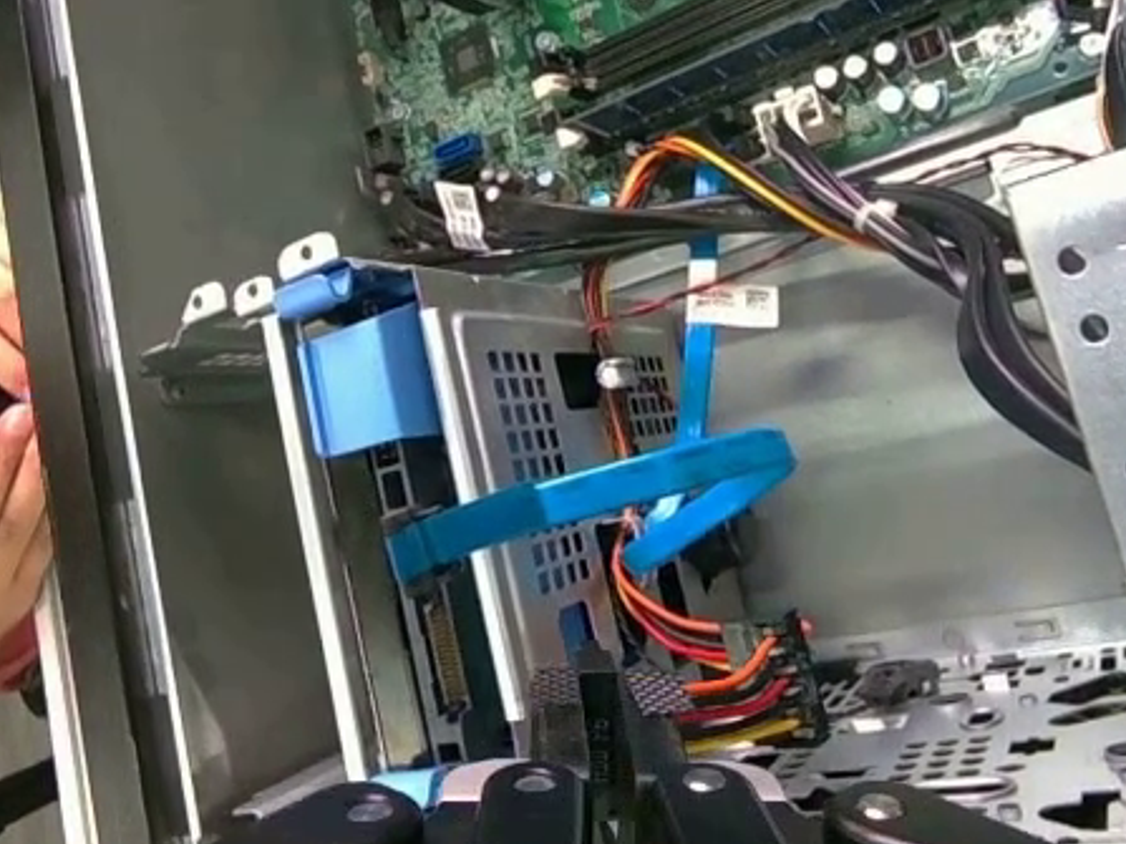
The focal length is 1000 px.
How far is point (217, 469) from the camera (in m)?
0.29
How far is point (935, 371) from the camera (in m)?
0.31
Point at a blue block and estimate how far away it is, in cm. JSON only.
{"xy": [369, 374], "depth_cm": 21.4}
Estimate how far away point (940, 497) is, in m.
0.30
